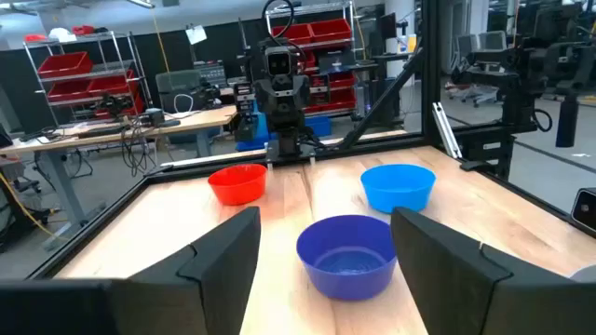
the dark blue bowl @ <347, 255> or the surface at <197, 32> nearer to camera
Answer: dark blue bowl @ <347, 255>
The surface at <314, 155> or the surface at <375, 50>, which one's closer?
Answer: surface at <314, 155>
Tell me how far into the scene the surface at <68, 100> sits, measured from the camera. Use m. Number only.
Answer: 3.395
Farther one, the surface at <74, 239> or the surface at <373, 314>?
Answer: surface at <74, 239>
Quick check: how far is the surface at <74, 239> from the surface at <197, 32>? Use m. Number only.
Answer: 3.913
